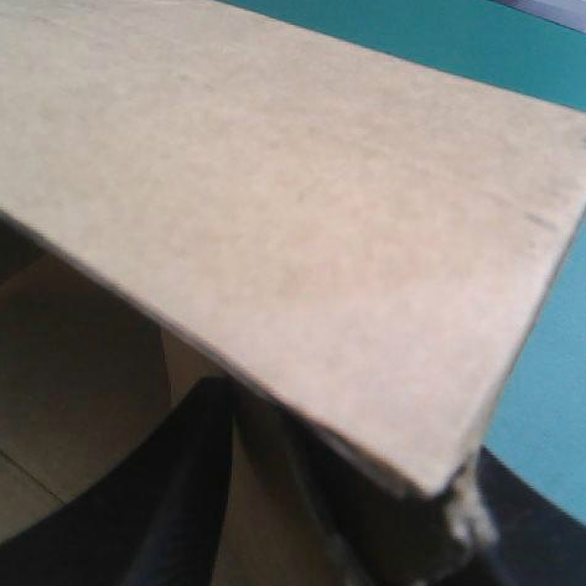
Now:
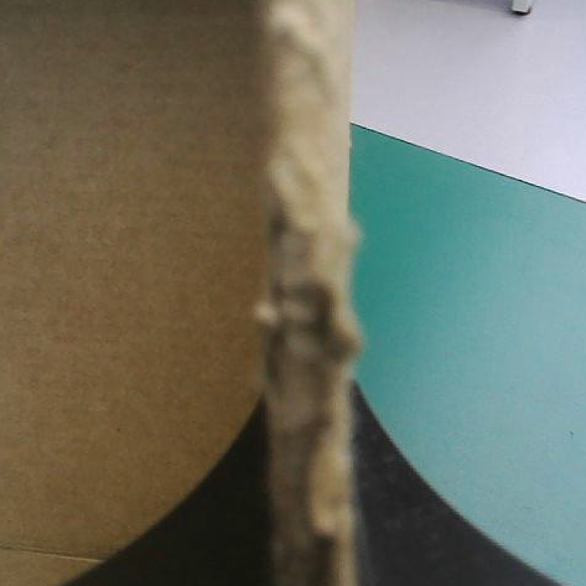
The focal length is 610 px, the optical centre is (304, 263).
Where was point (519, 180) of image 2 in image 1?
out of view
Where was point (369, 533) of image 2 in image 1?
on the gripper
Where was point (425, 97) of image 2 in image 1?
out of view
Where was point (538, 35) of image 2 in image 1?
out of view
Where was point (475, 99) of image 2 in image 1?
out of view
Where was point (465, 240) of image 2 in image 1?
out of view
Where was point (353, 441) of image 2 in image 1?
on the gripper
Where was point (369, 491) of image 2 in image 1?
on the gripper
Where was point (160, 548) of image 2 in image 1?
on the gripper
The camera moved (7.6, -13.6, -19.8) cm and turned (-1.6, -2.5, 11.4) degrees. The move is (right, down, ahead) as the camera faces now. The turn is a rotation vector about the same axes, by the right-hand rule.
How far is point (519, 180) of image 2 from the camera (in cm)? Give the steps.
Match in image 1: out of view, so can't triangulate
Depth ≈ 60.1 cm
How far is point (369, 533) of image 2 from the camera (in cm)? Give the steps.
Match in image 1: it moves with the camera, so can't triangulate
Depth ≈ 7.1 cm
